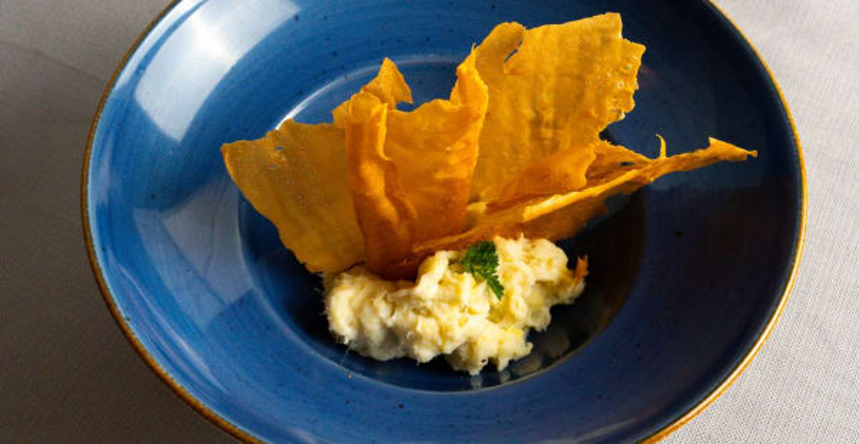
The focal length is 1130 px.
How far away from the viewer does the whipped cod spread sit? (in centimetres) -> 37.6
Looking at this photo, what's the depth of the green parsley garnish? (in centimetres) -> 38.1
How far does the camera sit from the golden phyllo shard located at (x=551, y=93)? (in centimetres) -> 40.1
